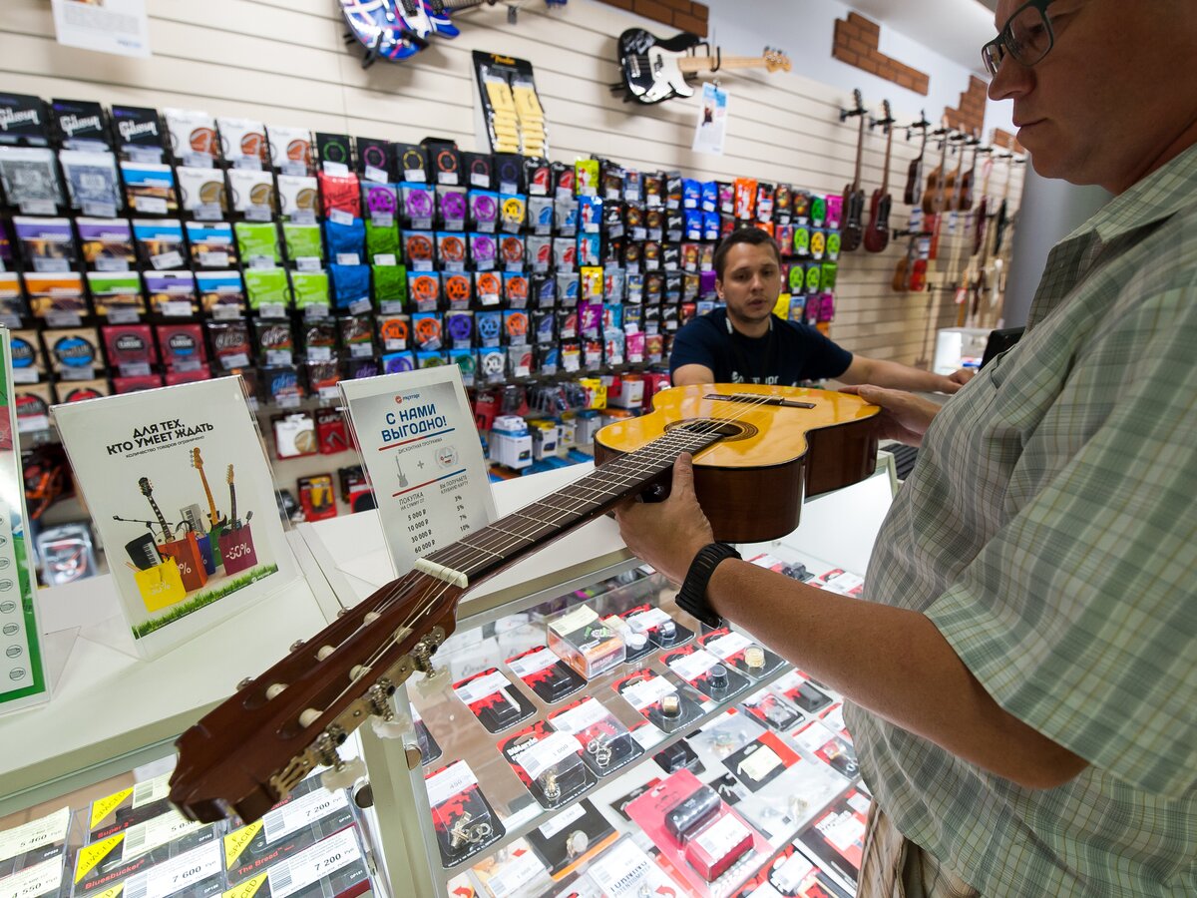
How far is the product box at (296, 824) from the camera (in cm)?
110.6
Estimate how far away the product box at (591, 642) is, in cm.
152.1
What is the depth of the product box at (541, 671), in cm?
146.0
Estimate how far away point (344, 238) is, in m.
2.53
